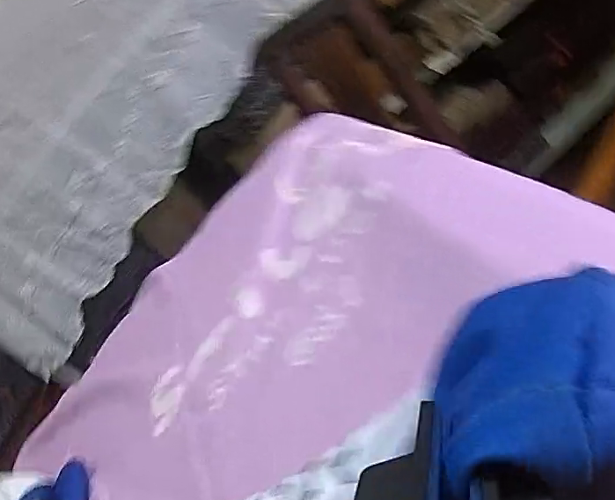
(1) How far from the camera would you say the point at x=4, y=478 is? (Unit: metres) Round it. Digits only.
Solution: 0.43
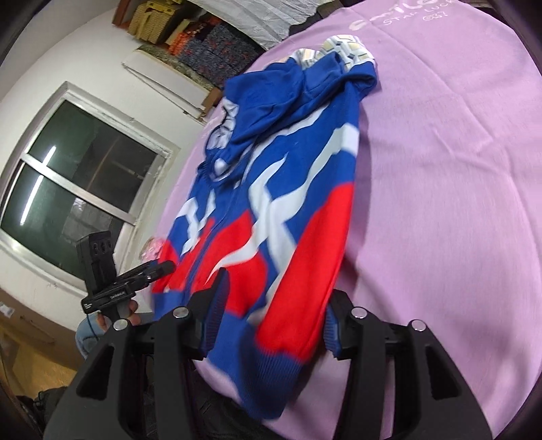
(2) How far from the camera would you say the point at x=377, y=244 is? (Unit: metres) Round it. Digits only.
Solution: 0.12
